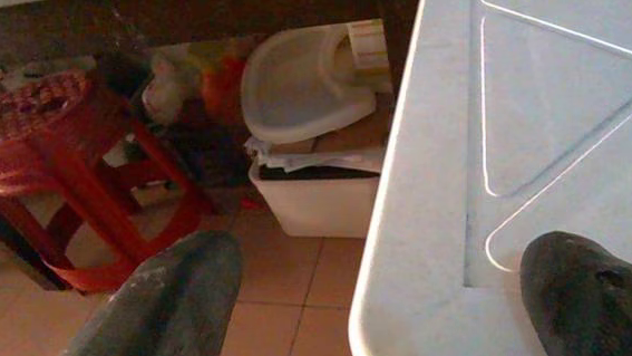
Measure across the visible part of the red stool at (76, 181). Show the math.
Real span ~ 32.8 cm
Endpoints: (20, 231), (140, 125)
Apparent span = sqrt((140 - 20)**2 + (231 - 125)**2) = 160 px
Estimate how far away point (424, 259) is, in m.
0.119
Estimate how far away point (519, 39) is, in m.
0.190
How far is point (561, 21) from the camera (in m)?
0.195
